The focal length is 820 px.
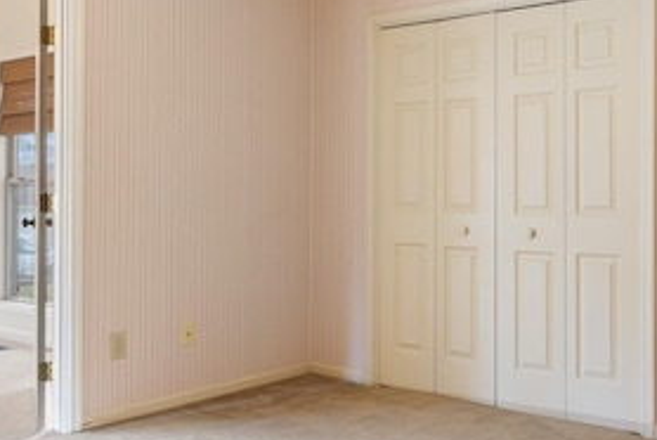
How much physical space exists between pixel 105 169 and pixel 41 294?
647mm

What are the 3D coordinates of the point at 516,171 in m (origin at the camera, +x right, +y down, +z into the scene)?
(0.96, -0.25, 4.13)

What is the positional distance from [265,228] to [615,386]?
6.84 ft

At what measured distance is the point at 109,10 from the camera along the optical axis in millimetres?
3961

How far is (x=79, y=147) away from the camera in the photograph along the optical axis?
12.6 ft

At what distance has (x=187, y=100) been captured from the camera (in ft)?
14.1

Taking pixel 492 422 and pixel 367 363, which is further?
pixel 367 363

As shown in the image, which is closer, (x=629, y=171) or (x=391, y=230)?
(x=629, y=171)

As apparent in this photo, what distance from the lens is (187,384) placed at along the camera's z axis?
434cm

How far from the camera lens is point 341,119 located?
16.0 feet

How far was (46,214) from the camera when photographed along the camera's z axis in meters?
3.95

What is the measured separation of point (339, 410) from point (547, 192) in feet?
4.93

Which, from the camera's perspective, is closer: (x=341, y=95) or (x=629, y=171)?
(x=629, y=171)

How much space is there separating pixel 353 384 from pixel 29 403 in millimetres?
1703

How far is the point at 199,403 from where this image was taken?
433 centimetres

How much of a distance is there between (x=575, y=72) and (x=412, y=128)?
103 cm

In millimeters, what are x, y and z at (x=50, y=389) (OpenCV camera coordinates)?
(-1271, 774, 3955)

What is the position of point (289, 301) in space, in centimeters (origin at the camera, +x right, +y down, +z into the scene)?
(-22, 48, 491)

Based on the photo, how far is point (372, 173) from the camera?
186 inches

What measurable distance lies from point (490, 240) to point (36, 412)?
237cm

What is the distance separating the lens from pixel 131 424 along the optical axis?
398 cm
